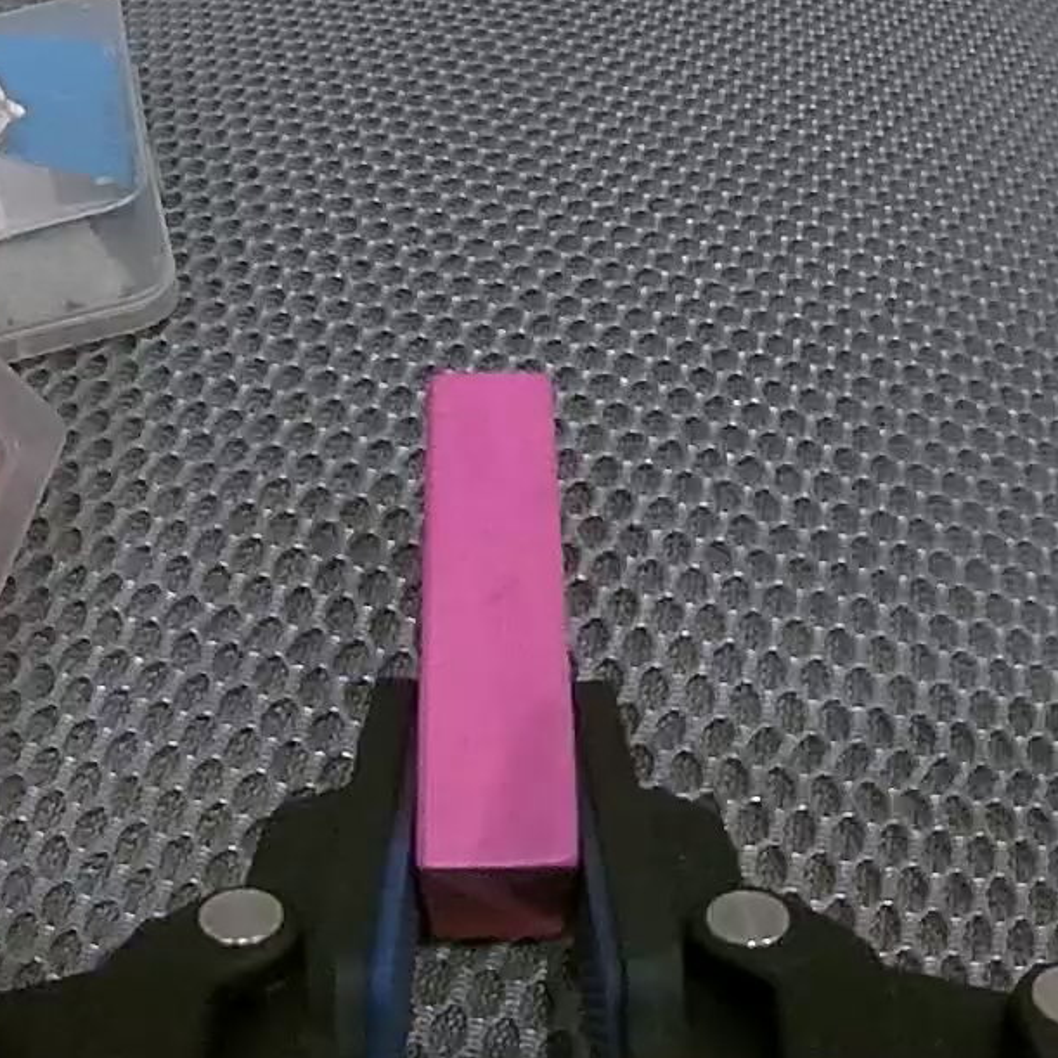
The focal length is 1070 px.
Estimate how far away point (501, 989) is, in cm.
12.1
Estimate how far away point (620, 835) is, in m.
0.093
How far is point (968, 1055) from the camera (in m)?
0.063
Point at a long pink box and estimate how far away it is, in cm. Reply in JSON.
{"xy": [492, 615], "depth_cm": 11.8}
